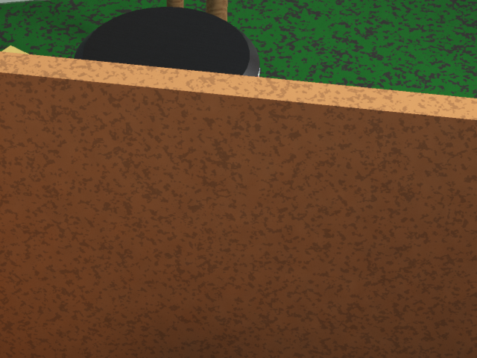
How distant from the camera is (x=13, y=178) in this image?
1.472 feet

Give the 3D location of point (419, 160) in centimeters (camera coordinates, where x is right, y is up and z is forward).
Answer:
(5.6, 0.6, 42.0)

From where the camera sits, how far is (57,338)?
1.635 ft

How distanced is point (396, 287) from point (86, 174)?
0.366ft

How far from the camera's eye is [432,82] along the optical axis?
227.8cm

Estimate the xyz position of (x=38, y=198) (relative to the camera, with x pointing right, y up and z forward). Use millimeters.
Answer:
(-67, -7, 453)

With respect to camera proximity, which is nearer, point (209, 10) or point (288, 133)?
point (288, 133)

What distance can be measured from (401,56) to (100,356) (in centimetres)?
188.2

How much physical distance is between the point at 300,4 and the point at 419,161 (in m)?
2.051

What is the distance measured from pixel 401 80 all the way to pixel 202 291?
1844mm

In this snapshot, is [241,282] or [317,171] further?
[241,282]

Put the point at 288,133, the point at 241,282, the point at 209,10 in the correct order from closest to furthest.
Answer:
the point at 288,133, the point at 241,282, the point at 209,10

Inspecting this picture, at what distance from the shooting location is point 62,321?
49.2 centimetres

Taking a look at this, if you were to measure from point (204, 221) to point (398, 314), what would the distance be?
0.076 metres

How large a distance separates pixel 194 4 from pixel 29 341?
1976 mm

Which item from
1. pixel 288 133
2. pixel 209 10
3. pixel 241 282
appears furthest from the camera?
pixel 209 10

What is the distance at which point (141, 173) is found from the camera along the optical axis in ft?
1.441

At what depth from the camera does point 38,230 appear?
1.519 feet

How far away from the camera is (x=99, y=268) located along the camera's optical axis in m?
0.471

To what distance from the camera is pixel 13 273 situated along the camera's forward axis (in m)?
0.479

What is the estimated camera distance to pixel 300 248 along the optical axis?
45.2cm

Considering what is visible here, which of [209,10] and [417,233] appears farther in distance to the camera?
[209,10]

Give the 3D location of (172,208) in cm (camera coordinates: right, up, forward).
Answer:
(-2.2, -1.0, 44.8)
